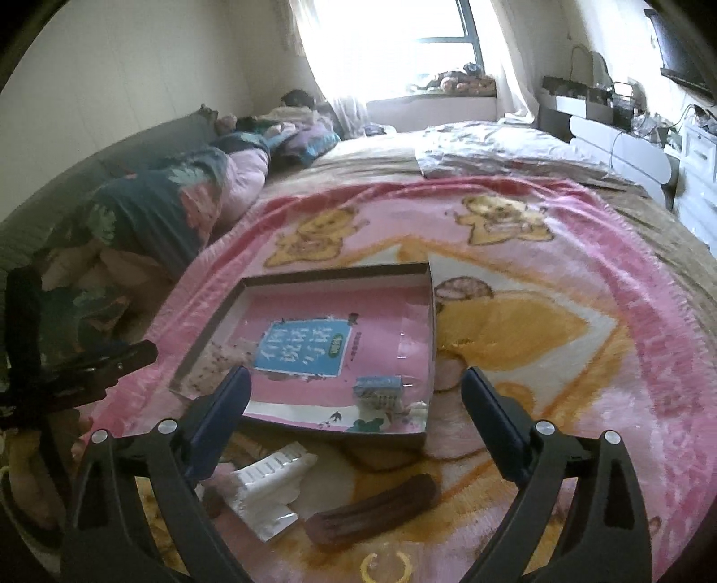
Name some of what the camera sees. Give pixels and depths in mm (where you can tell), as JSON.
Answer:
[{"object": "yellow ring", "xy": [386, 567]}, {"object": "small blue packet", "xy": [379, 390], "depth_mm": 230}, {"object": "white packet", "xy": [269, 480], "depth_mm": 173}, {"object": "brown hair clip", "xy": [377, 507], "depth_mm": 167}]

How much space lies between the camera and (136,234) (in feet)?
1.410

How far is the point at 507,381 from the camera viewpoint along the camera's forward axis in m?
0.231

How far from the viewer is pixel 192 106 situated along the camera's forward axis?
5.010 ft

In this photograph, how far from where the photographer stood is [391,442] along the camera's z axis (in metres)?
0.201

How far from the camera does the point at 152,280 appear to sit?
547 mm

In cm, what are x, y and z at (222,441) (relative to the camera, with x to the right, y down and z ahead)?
(-4.9, 5.4, 8.2)

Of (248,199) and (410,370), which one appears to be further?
(248,199)

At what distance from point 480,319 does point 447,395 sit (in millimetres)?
107

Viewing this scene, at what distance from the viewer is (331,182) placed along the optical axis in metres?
0.885

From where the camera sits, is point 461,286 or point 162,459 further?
point 461,286

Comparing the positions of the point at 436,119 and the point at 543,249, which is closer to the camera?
the point at 543,249

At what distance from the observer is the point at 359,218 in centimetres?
57.4

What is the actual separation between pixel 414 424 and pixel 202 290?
482 mm

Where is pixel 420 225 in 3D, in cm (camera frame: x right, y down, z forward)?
(12.1, -13.0, 49.6)

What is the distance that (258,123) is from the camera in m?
1.735

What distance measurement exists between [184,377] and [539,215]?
0.650 m

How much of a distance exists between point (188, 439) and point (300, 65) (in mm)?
3000
